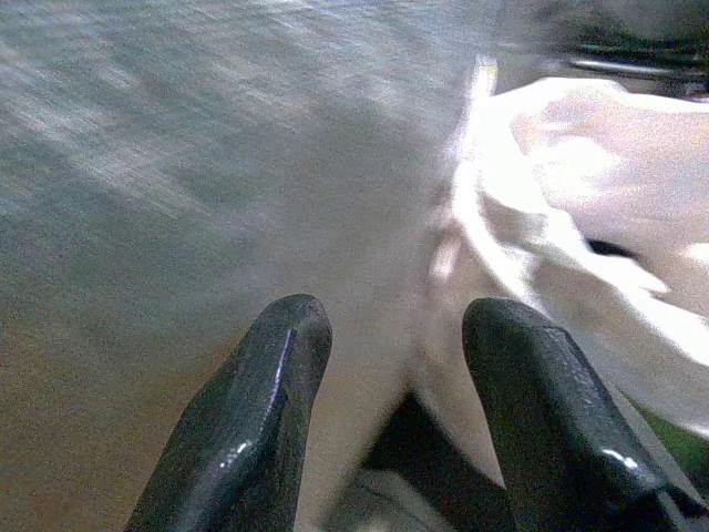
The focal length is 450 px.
- What is the depth value of the spot at (624,292)? (in m) Format: JSON
- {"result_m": 0.299}
- I want the one farther from the camera, the spot at (168,224) or the spot at (667,335). Format: JSON
- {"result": "spot at (667,335)"}
- Which of the spot at (504,294) and the spot at (64,109) is at the front, depth-wise? Format: JSON
- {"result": "spot at (64,109)"}
- Between the spot at (667,335) and the spot at (504,294), how far is it? (in m) Format: JSON
- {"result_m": 0.119}
- Compared with the spot at (559,131), is the spot at (638,426) closer to the camera? Format: JSON
- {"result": true}
